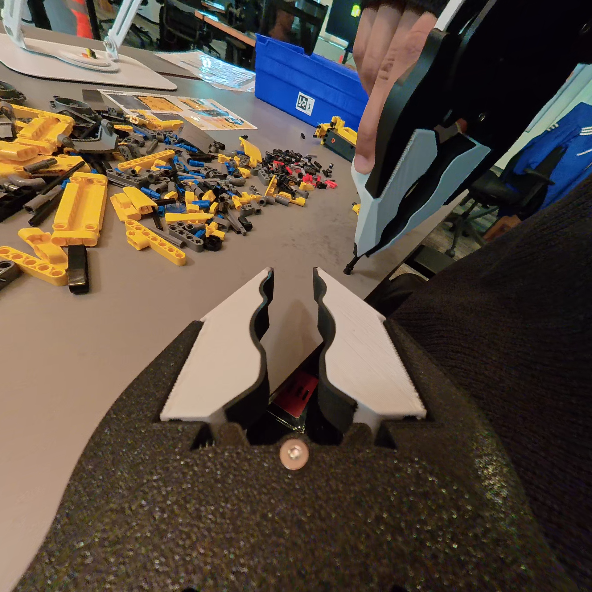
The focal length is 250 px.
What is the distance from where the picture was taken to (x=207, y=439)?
6.3 cm

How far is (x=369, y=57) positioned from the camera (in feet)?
0.476

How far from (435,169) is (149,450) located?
0.198 metres

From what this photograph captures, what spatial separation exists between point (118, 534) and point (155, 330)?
0.390 ft

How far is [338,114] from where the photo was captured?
0.523 metres

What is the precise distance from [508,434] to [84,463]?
157mm

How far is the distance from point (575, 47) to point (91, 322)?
27.1cm

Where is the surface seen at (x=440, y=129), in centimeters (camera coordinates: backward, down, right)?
(-15.4, -10.3, 8.9)

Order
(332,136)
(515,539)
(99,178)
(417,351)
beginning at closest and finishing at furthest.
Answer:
1. (515,539)
2. (417,351)
3. (99,178)
4. (332,136)

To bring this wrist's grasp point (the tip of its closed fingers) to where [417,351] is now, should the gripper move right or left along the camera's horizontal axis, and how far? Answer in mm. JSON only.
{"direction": "right", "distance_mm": 40}

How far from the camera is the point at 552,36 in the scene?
104 mm

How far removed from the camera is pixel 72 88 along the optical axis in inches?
12.92

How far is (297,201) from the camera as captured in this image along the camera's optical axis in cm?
29.4

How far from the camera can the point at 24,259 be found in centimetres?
14.3

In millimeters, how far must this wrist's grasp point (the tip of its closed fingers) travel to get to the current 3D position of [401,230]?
95

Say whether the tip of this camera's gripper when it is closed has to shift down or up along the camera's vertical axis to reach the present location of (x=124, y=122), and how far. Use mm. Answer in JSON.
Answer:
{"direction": "up", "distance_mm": 189}

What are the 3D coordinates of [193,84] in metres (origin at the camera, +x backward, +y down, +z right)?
(-0.502, -0.427, -0.208)

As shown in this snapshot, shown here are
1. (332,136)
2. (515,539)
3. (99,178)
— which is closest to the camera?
(515,539)

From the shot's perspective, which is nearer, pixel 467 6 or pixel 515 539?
pixel 515 539

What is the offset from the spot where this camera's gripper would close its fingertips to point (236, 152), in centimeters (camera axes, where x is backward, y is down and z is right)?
(-17.6, -17.5, -7.9)

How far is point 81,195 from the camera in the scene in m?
0.195

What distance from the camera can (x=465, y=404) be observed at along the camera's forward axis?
0.066 metres

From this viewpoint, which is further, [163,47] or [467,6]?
[163,47]

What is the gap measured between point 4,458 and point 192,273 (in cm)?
12.3

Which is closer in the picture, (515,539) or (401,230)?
(515,539)

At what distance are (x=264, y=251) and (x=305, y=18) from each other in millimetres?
2328

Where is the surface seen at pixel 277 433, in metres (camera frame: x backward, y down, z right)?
(-0.136, 0.075, -0.010)
